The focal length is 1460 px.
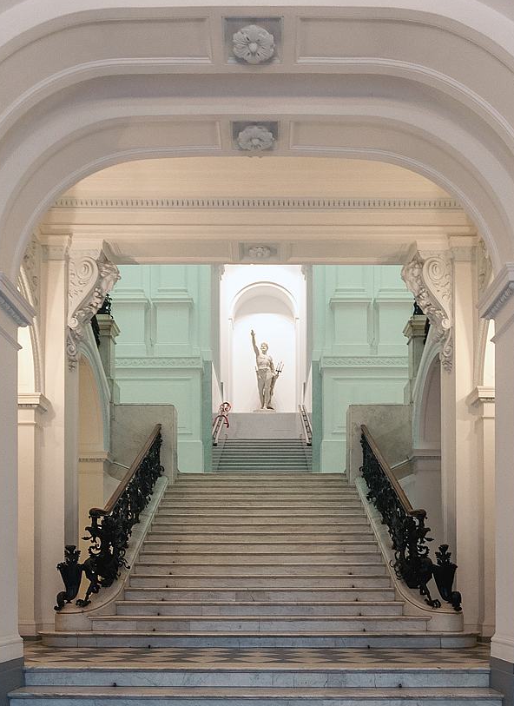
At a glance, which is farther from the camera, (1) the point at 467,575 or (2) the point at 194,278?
(2) the point at 194,278

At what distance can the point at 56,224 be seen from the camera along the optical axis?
13.8 meters

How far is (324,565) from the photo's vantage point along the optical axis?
1452cm

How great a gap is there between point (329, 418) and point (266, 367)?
5.92m

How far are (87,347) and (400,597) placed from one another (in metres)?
5.15

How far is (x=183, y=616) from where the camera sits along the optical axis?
41.7 ft

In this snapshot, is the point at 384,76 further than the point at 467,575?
No

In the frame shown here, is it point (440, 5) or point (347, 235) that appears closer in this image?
point (440, 5)

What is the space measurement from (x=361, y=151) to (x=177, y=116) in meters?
1.50

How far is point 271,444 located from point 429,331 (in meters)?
9.72

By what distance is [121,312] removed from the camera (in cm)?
2361

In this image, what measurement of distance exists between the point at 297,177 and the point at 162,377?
10710mm

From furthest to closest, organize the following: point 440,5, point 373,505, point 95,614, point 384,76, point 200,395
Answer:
point 200,395 → point 373,505 → point 95,614 → point 384,76 → point 440,5

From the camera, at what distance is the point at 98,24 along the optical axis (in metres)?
8.05

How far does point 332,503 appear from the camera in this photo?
56.4ft

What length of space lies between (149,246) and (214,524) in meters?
3.62

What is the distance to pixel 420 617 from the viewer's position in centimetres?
1246

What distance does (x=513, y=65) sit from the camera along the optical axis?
25.0ft

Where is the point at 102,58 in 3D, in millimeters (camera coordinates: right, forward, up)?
(-903, 8480, 1725)

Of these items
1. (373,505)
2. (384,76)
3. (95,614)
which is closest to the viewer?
(384,76)

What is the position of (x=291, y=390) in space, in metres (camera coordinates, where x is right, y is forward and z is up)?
(0.71, 30.42, -0.78)

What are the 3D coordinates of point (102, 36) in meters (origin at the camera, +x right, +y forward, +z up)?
(-0.88, 8.19, 1.79)

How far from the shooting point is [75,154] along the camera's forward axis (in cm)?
994
